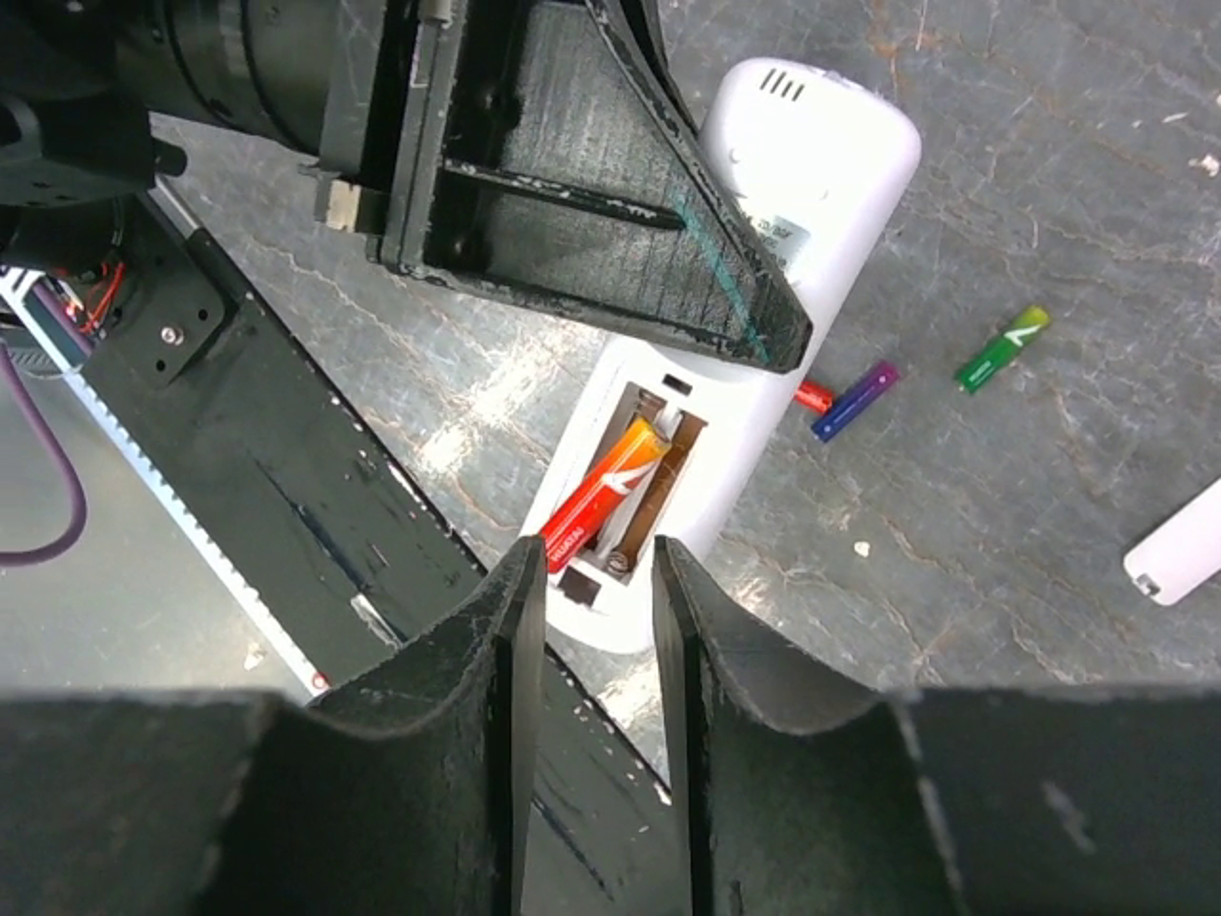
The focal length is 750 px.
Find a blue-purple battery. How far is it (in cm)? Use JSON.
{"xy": [849, 405], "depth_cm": 32.4}
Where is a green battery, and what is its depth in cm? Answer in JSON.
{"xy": [1012, 342], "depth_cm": 30.6}
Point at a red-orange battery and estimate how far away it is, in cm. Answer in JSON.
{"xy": [617, 476], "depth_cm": 17.0}
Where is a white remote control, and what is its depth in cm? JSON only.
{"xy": [815, 157], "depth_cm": 14.8}
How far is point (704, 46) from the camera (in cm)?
33.2
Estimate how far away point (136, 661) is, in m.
0.443
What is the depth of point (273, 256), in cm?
39.6
